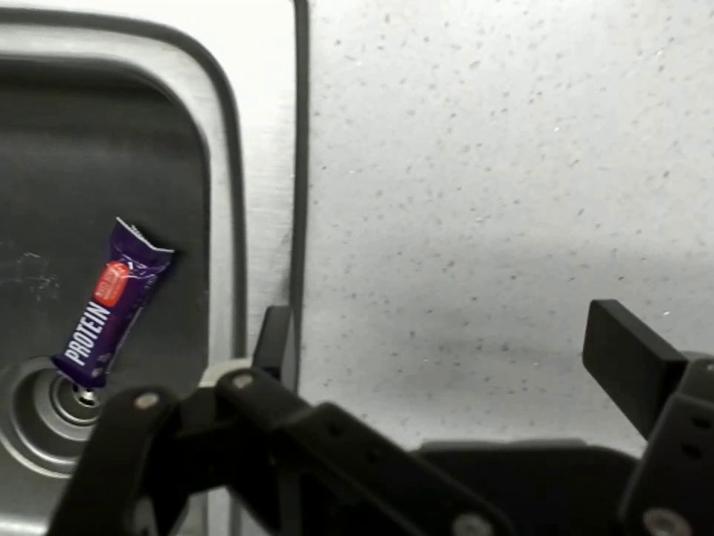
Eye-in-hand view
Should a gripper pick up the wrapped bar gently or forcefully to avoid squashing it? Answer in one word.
Gently

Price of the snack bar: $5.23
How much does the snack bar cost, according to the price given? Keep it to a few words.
It costs $5.23.

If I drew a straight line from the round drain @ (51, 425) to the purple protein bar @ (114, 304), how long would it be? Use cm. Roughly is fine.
Roughly 17 cm.

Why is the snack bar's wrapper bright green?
It isn't green; it's purple.

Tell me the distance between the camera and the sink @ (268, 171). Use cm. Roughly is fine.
Roughly 26 cm.

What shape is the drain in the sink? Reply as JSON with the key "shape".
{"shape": "round"}

